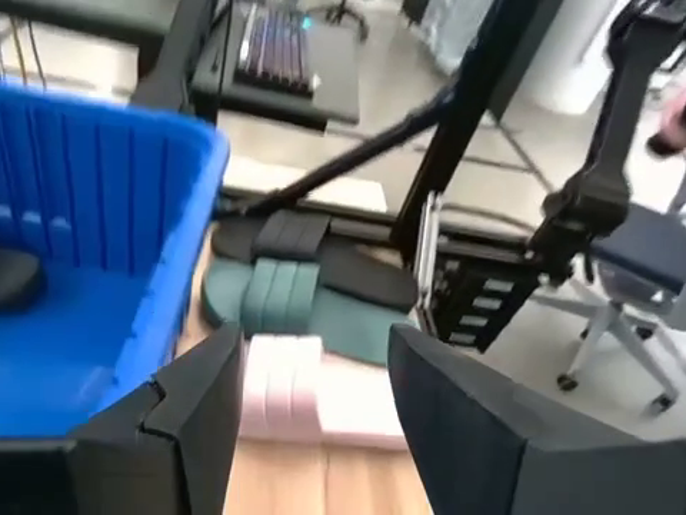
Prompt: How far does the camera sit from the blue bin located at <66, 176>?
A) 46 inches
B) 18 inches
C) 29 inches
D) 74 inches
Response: B

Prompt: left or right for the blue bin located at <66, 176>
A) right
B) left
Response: B

